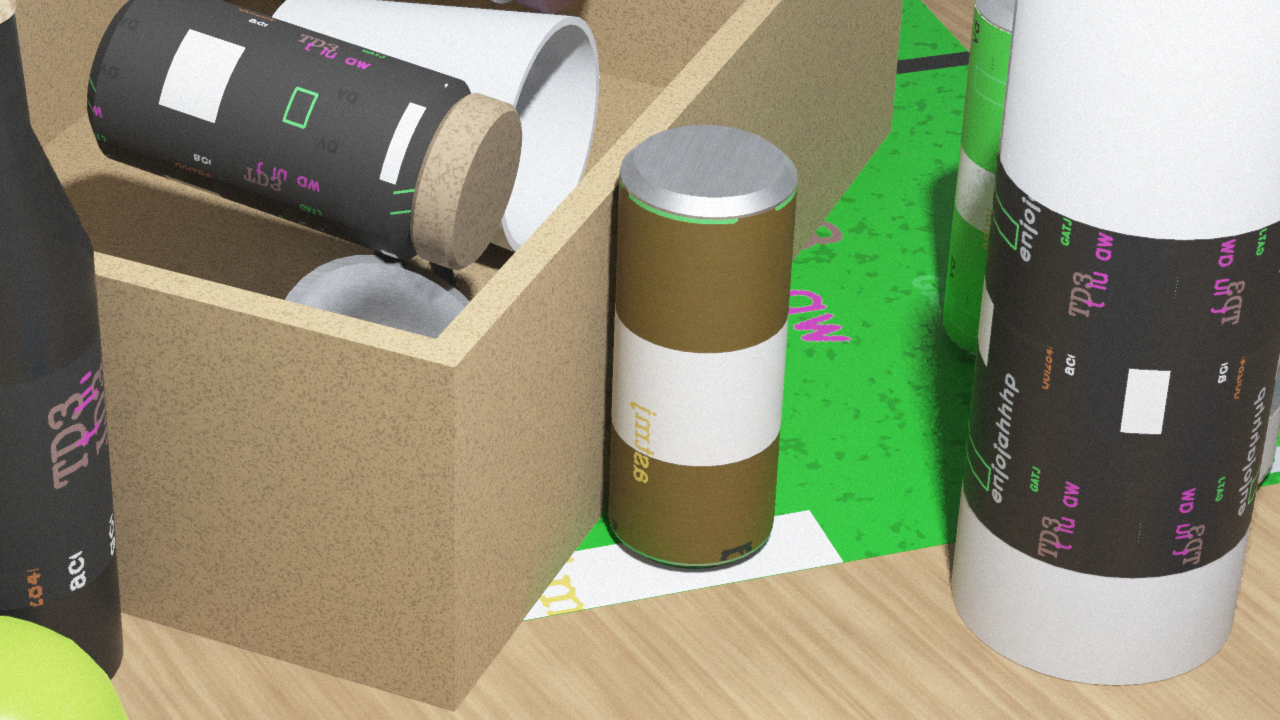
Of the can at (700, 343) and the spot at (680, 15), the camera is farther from the spot at (680, 15).
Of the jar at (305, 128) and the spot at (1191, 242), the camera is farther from the jar at (305, 128).
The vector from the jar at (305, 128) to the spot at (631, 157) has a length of 4.6 inches.
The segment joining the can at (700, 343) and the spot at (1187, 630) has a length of 6.7 inches.
